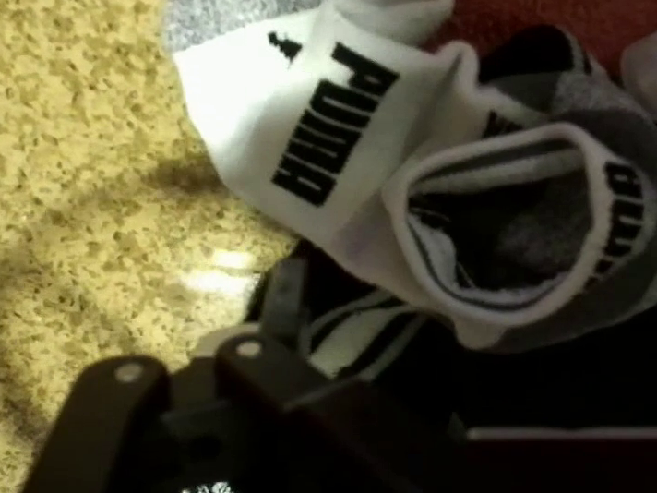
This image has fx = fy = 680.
(1) Is the limp white sock at <312, 106> farther from the camera than the darker socks at <640, 268>, or is it the other way around? Answer in a sentence.
Solution: Comparing how far the limp white sock at <312, 106> and the darker socks at <640, 268> are from the camera, the farther is the limp white sock.
(2) Estimate the real-world distance between the worktop at <5, 102> and the spot at pixel <218, 131>. Answer in a sentence.
Solution: Between the worktop at <5, 102> and the spot at pixel <218, 131>, the distance is 0.071 meters.
(3) What's the depth of the worktop at <5, 102> in this frame? Answer in a sentence.
Solution: The distance from the camera to the worktop at <5, 102> comes out to 0.221 meters.
(4) Is the spot at pixel <153, 255> nearer to the point the photo was taken from than the spot at pixel <313, 143>? Reply YES or NO.
Solution: NO.
(5) I wonder if the spot at pixel <393, 132> is further away from the camera than the spot at pixel <94, 168>. Reply YES or NO.
Solution: NO.
